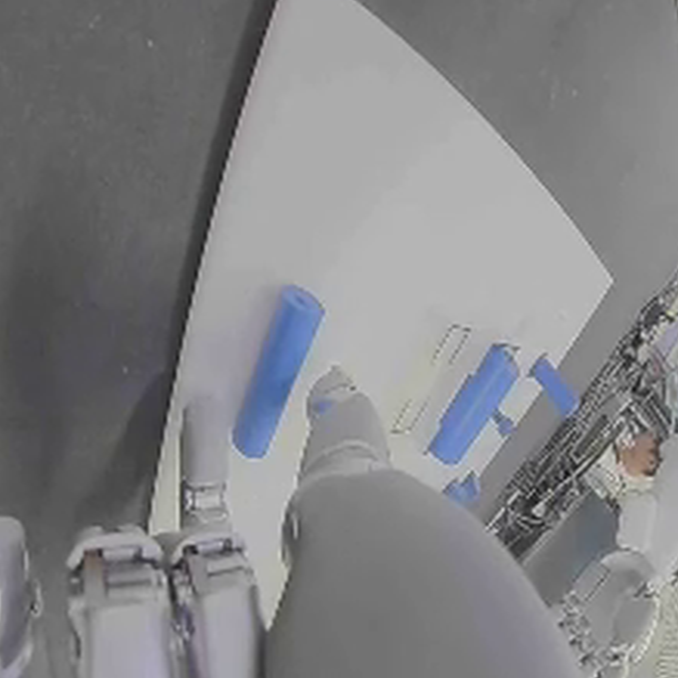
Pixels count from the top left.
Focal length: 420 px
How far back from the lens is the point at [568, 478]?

29.8 in

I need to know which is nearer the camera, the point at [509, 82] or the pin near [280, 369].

the pin near [280, 369]

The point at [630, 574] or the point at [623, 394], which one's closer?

the point at [630, 574]

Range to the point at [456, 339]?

8.2 in

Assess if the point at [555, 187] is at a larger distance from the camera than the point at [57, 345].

yes

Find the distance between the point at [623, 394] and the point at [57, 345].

34.1 in

